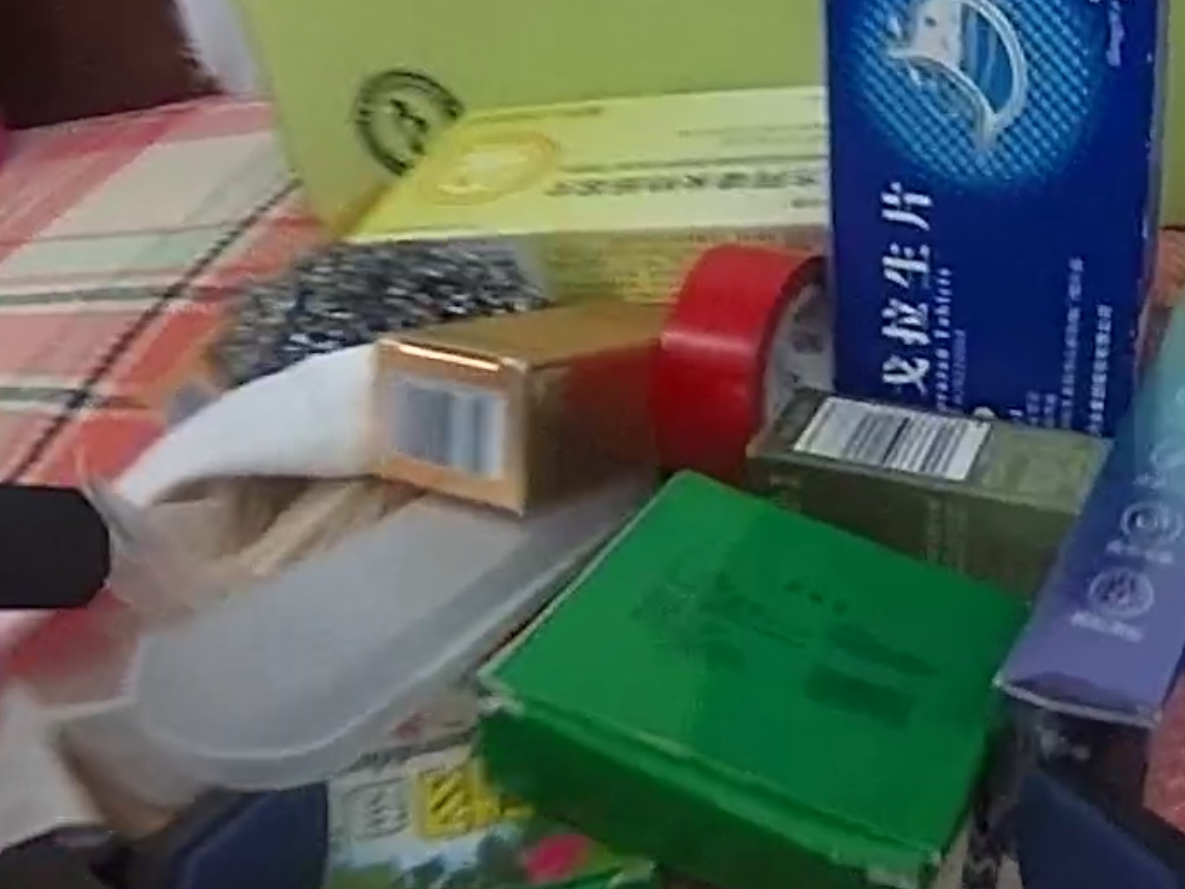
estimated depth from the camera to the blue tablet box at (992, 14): 18.9 centimeters
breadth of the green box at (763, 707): 6.2 centimeters
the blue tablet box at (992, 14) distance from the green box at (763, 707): 11.2 centimeters
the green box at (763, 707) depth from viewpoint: 16.4 centimeters
